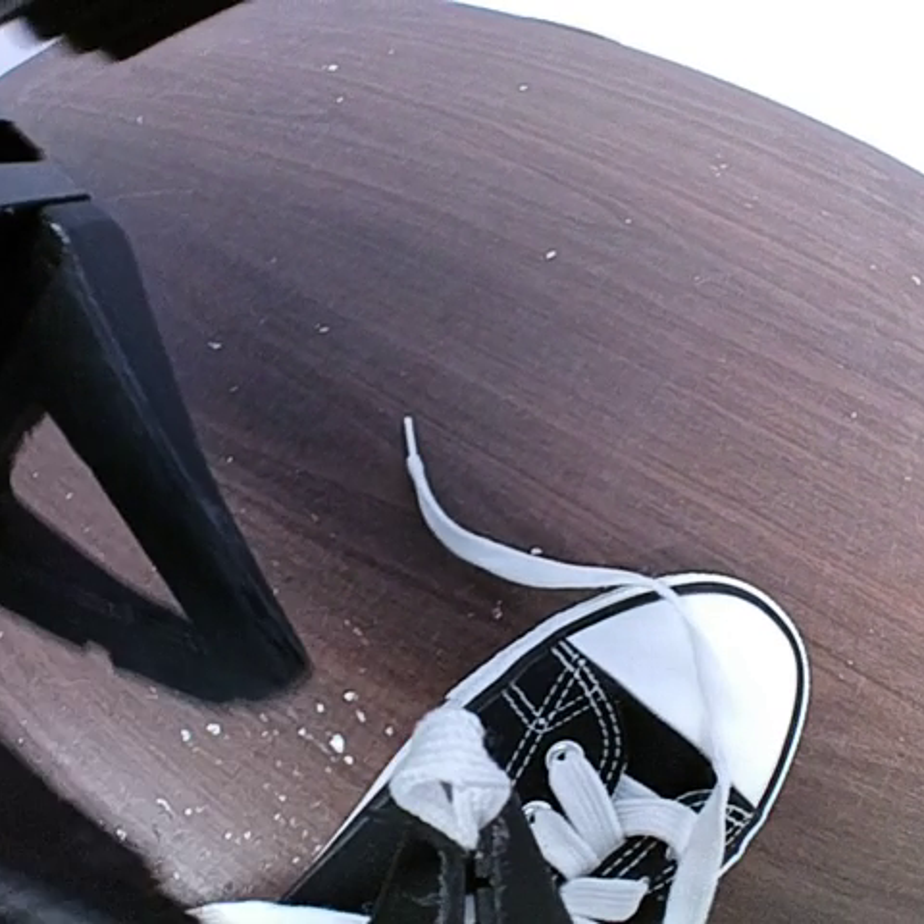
How far past the fingertips, in the pointing direction, is the sneaker?
Around 0.035 m.

Looking at the image, how far left or right of the fingertips is the sneaker?
0.029 m right.

